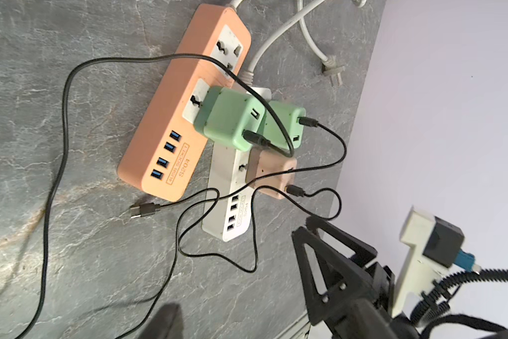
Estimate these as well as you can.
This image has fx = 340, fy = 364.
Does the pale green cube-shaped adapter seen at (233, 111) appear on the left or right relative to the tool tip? left
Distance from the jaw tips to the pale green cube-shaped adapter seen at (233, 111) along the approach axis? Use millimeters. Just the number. 183
